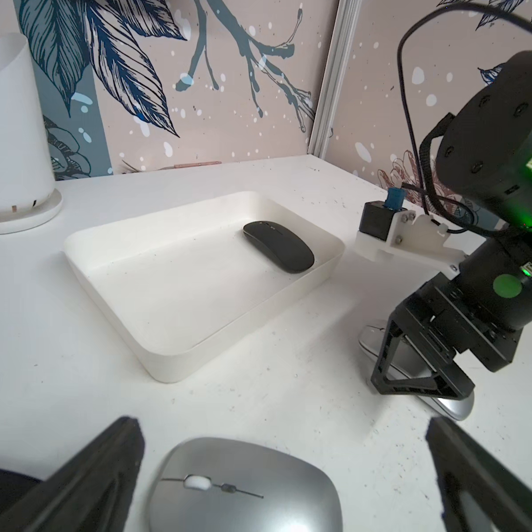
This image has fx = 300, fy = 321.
**Question:** Suppose the image is cut in two down the middle and only the left piece is saved. Is the part of the white storage box at [183, 285] in the saved piece?
1. yes
2. no
**Answer:** 1

**Question:** Which way should the camera pan to push the white storage box at [183, 285] out of the frame as quickly as possible: right or left?
1. right
2. left
**Answer:** 1

